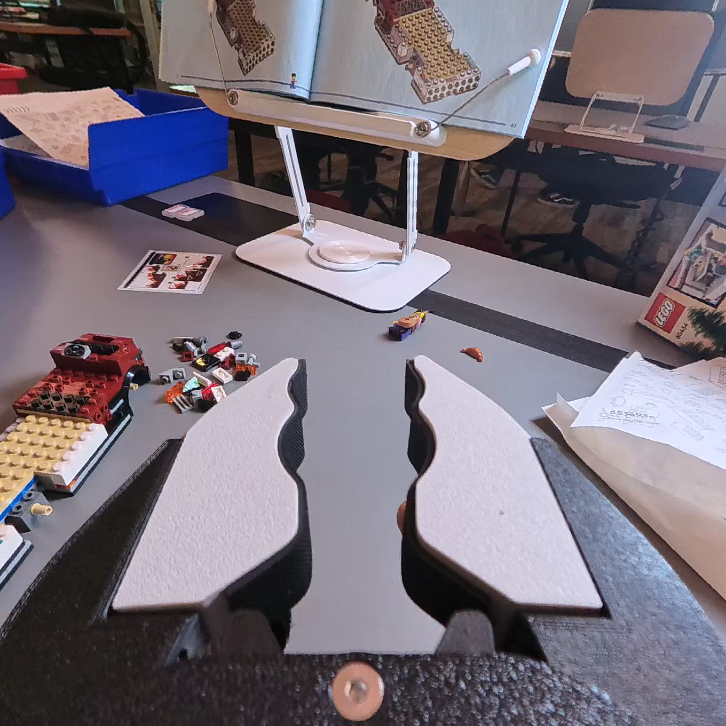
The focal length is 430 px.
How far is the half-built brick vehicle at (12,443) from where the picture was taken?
About 9.7 in
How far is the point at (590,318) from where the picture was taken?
About 18.2 in
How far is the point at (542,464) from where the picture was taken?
About 3.4 in
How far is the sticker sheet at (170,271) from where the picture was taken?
About 18.7 in
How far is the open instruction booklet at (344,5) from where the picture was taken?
About 14.4 in
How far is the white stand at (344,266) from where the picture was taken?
About 19.6 in
